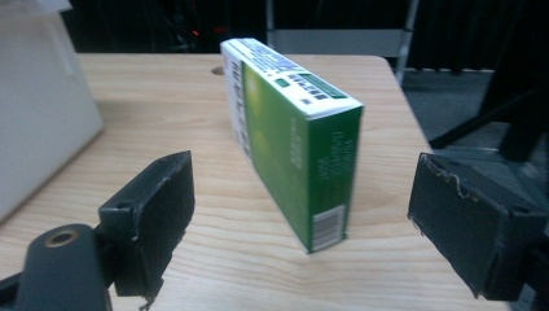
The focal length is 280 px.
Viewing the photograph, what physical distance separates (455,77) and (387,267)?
84.80 inches

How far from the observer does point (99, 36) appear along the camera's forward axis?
5.162ft

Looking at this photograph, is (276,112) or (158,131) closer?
(276,112)

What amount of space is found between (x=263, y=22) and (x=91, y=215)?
1.667 m

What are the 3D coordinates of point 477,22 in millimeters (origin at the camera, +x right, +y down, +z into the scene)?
(1155, -752, 1587)

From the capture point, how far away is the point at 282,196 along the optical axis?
0.177 meters

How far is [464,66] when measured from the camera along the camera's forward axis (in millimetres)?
1727

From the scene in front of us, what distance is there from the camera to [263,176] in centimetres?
20.8

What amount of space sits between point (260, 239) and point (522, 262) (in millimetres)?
135

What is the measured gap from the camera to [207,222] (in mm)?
191

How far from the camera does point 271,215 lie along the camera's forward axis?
19.4 cm

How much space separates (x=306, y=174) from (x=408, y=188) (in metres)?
0.117

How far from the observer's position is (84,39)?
1.572m

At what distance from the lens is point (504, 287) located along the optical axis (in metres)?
0.066

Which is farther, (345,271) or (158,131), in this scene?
(158,131)

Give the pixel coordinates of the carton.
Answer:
[291,130]

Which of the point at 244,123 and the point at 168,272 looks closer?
the point at 168,272

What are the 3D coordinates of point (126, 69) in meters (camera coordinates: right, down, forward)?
(-0.250, -0.145, 0.475)
